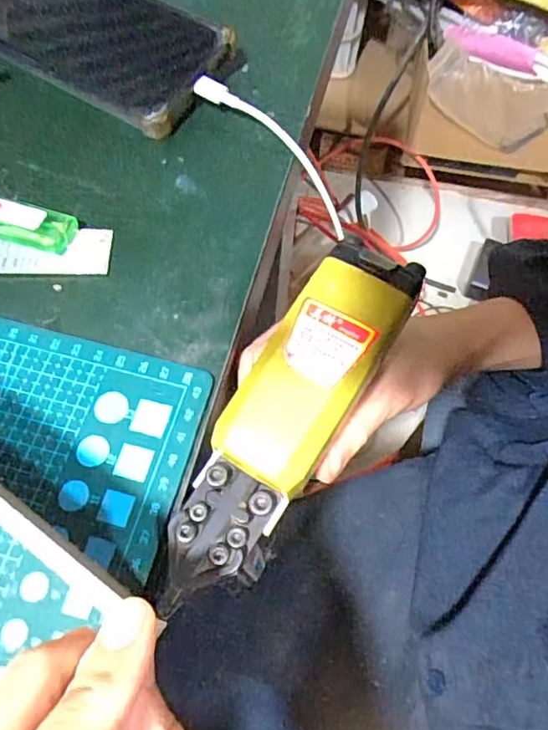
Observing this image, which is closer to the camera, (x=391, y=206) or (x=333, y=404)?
(x=333, y=404)

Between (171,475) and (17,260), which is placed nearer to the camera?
(171,475)

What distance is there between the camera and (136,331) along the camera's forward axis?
24.7 centimetres

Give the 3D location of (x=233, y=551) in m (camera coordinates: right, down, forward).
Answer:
(-0.014, 0.063, 0.189)

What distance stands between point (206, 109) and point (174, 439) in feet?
0.629

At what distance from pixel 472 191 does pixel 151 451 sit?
1.270 metres

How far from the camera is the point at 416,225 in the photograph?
1270mm

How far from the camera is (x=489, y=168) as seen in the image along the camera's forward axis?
3.567ft

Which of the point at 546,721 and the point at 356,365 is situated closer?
the point at 356,365

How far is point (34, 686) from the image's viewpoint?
125 millimetres

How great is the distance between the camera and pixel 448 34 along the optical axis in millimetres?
950

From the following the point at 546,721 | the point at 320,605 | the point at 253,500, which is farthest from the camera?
the point at 320,605

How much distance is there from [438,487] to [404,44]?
1237 mm

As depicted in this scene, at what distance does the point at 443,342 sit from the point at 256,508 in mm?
146

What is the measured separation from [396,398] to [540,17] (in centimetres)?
92.9

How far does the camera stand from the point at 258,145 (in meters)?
0.299

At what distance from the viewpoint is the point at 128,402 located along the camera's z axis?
0.227m

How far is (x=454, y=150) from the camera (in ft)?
3.437

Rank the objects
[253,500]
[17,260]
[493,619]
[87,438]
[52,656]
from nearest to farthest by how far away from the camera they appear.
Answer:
[52,656], [253,500], [87,438], [17,260], [493,619]

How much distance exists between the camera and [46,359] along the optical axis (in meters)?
0.235

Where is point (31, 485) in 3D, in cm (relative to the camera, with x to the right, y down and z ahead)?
(-9.1, 4.5, 21.0)

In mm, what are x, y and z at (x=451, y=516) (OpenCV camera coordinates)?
(119, 101, 379)

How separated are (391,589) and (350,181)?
42.10 inches
